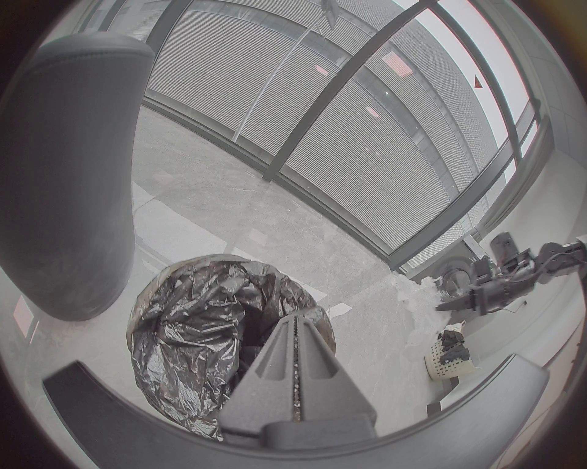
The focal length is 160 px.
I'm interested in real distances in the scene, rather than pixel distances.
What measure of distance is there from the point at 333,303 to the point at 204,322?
612mm

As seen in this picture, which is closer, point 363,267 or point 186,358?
point 186,358

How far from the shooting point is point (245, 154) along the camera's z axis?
1.043 metres

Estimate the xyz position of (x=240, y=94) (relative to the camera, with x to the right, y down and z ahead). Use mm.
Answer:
(-363, -956, 826)

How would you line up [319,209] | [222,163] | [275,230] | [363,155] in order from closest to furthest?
[275,230]
[222,163]
[363,155]
[319,209]

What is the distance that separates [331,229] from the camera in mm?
1172

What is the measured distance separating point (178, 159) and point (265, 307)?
0.866 m

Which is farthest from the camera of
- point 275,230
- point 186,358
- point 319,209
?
point 319,209

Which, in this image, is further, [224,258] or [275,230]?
[275,230]

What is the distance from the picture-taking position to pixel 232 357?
139 mm

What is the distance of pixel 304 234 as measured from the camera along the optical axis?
898mm

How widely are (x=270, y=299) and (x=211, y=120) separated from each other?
52.58 inches

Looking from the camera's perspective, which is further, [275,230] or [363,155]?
[363,155]

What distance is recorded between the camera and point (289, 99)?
2.731 ft

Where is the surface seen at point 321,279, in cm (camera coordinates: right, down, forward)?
(13.0, 20.8, 71.8)

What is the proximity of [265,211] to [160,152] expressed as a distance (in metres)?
0.647

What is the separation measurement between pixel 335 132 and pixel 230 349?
1.199 m

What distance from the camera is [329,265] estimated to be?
0.841 m

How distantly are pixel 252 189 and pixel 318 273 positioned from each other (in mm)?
587

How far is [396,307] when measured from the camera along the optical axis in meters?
1.005

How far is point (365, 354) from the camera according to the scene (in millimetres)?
548

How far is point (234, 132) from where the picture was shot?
39.23 inches

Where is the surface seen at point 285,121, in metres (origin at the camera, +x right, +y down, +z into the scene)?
(-0.057, -0.763, 0.929)
